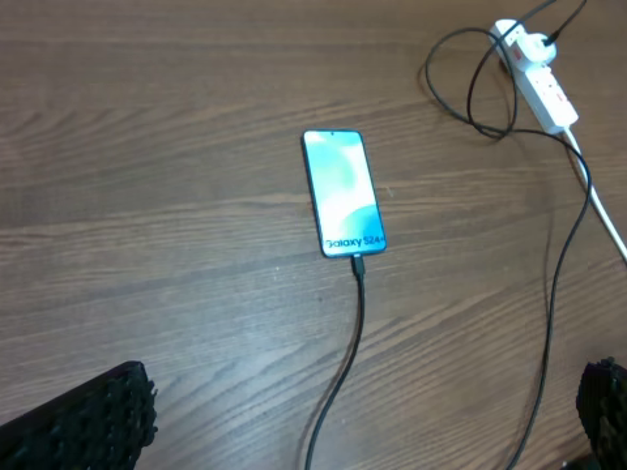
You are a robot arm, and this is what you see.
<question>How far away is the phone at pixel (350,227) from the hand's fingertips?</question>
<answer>38.3 centimeters.</answer>
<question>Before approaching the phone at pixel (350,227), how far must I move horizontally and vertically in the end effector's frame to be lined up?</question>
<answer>Left by 0.9 centimeters, down by 12.9 centimeters.</answer>
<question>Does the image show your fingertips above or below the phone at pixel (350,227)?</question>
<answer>Below.</answer>
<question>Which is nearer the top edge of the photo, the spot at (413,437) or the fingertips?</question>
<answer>The fingertips.</answer>
